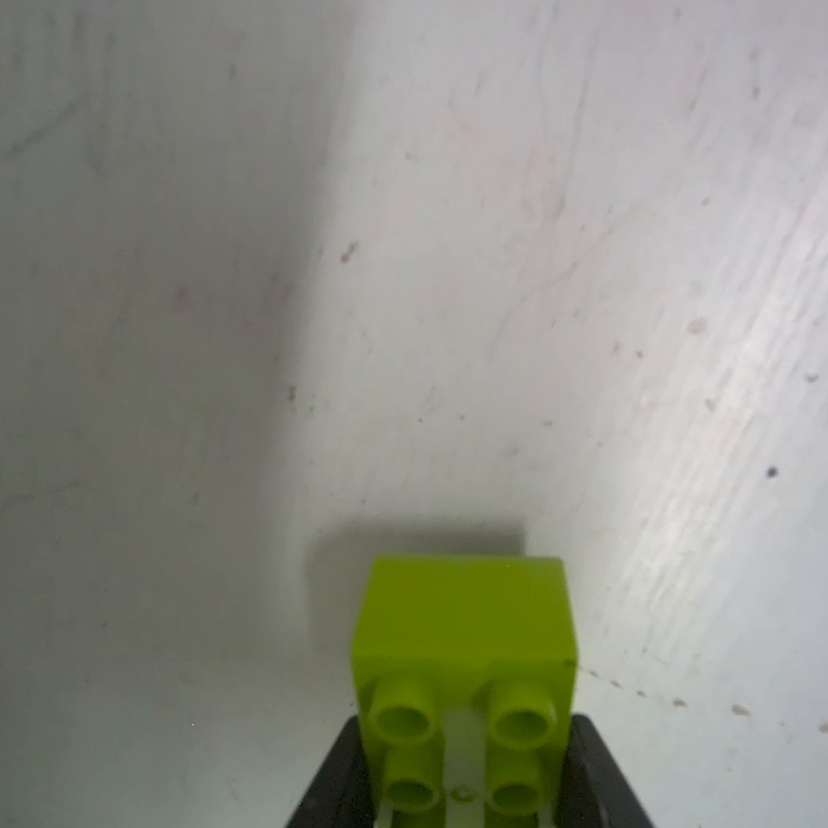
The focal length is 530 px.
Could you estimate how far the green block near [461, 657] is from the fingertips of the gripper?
3.2 centimetres

